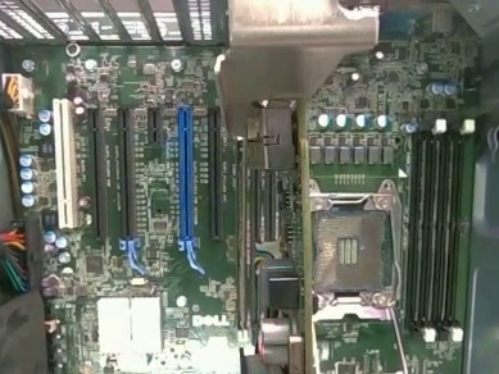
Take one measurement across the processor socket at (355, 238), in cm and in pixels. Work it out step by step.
Physical size ≈ 8.8 cm
Opposite edges: (355, 194), (357, 317)
Size in pixels = √((357 - 355)² + (317 - 194)²) = 123 px
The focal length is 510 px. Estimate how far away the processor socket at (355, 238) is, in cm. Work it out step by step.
Distance = focal length × physical size / size in pixels = 510 × 8.8 / 123 = 36.5 cm
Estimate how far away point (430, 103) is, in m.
0.354
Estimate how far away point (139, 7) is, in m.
0.273
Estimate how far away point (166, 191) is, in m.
0.354
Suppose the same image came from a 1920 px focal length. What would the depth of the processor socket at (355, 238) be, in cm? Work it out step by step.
Distance = focal length × physical size / size in pixels = 1920 × 8.8 / 123 = 137.4 cm
